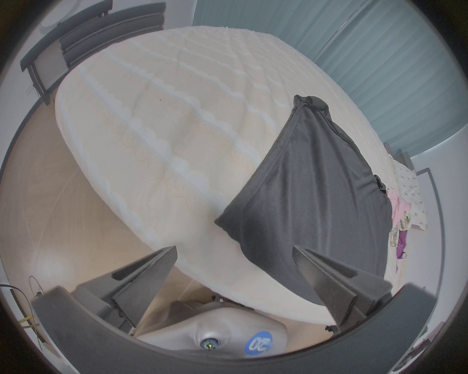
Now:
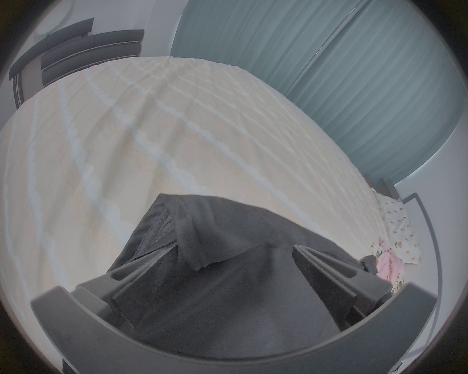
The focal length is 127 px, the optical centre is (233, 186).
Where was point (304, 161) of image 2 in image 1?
[335, 108]
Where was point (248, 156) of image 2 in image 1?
hidden
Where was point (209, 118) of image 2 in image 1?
[286, 75]
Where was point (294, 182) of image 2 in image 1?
[331, 115]
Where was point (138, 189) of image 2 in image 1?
[281, 95]
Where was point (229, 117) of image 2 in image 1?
[294, 76]
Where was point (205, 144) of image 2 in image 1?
[293, 87]
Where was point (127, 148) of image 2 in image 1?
[266, 80]
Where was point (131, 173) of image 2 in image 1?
[275, 89]
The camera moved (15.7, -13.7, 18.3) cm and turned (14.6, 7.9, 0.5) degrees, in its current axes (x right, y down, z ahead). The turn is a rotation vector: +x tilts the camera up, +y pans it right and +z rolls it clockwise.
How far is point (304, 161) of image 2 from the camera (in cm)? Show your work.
Match in image 1: (335, 108)
Lens distortion: too large to triangulate
Depth ≈ 28.3 cm
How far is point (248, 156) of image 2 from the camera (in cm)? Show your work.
Match in image 1: hidden, so can't triangulate
Depth ≈ 19.2 cm
